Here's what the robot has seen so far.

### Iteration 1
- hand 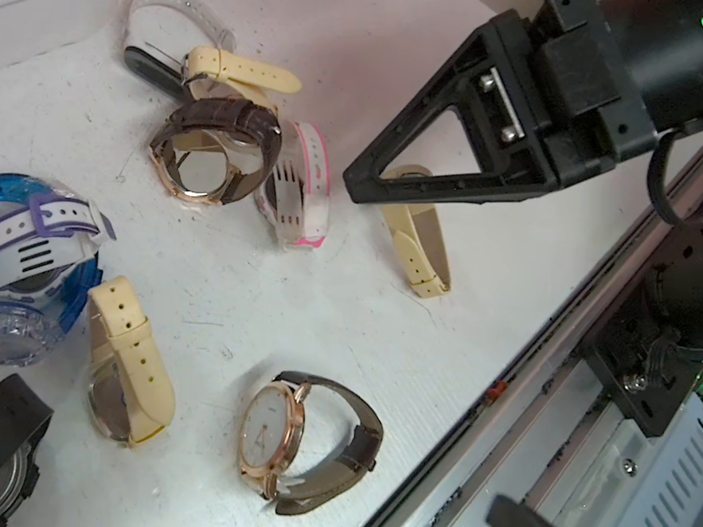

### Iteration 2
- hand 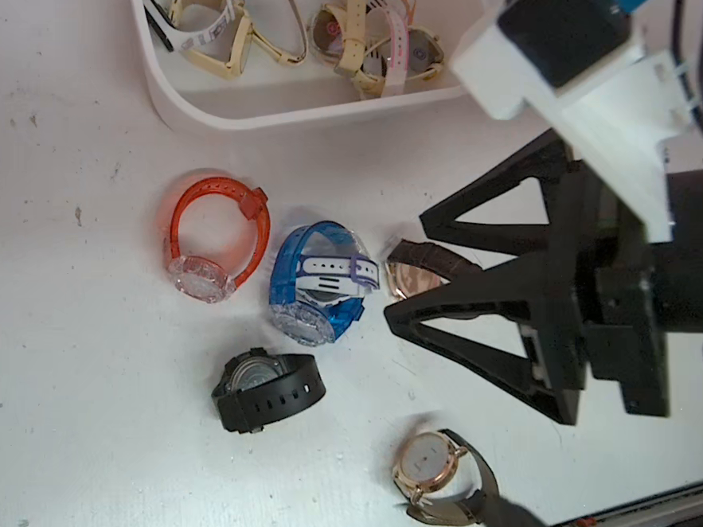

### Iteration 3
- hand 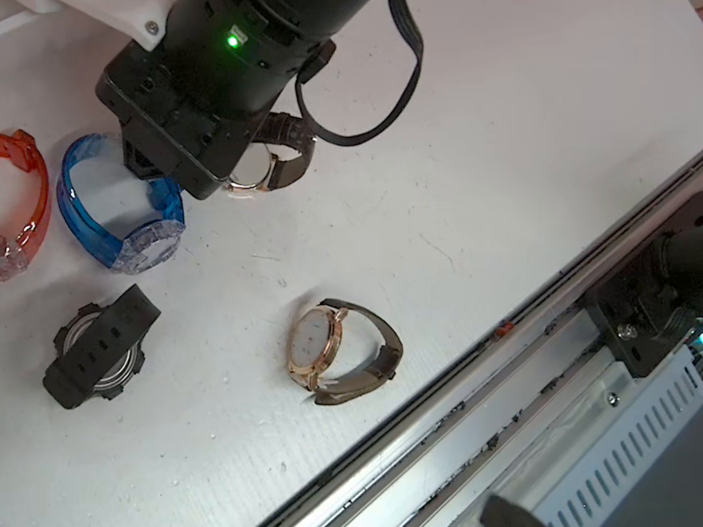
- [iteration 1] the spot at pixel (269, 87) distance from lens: 0.268 meters
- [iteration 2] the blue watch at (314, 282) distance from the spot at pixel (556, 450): 0.237 meters
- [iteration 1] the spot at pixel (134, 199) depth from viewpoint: 0.257 meters
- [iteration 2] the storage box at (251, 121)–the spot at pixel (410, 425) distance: 0.225 meters
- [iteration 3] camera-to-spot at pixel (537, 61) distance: 0.498 meters
